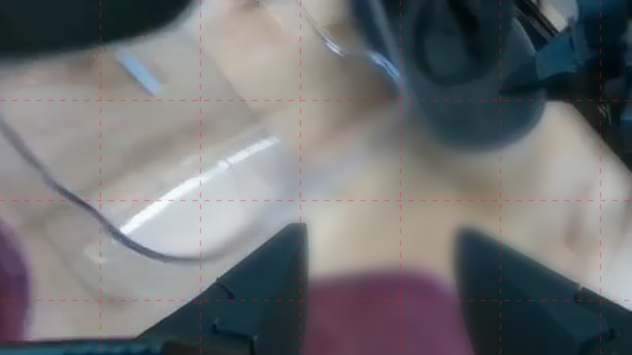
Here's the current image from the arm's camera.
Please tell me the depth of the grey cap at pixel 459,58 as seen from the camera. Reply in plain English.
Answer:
Approximately 396 millimeters.
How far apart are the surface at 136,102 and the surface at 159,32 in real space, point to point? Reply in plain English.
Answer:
roughly 61 millimeters
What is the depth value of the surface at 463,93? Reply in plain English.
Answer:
Looks like 407 millimeters.
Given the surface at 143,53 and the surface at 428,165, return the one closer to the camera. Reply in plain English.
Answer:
The surface at 143,53, by the look of it.
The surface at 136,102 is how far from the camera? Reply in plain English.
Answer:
About 291 millimeters from the camera.
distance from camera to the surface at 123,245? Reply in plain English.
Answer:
It's about 252 millimeters away.
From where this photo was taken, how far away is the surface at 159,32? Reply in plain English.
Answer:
Close to 322 millimeters.
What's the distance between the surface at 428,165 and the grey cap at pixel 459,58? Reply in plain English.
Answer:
Just about 96 millimeters.
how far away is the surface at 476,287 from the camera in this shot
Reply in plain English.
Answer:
About 91 millimeters from the camera.
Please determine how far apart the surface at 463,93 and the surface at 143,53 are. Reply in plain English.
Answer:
roughly 261 millimeters
